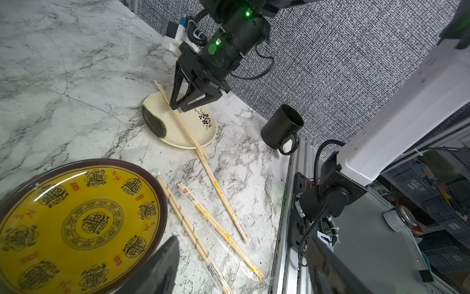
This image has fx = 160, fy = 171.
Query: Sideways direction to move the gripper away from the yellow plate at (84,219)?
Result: right
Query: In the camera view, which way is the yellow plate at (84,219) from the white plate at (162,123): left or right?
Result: left
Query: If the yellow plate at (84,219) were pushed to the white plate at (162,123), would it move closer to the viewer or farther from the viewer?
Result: farther
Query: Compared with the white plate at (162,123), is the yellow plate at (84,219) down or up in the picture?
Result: down
